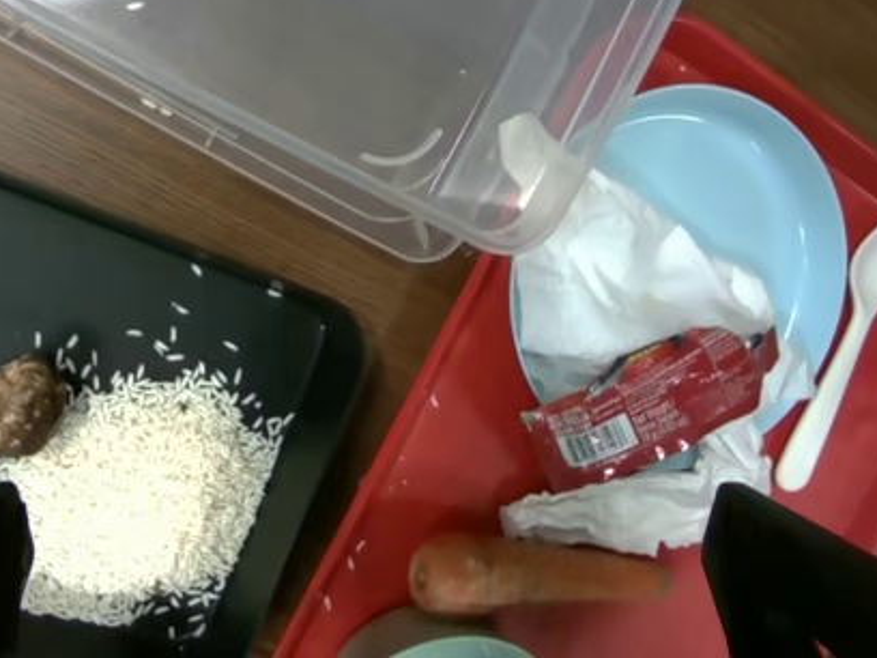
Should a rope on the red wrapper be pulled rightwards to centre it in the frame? no
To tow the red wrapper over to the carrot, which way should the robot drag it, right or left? left
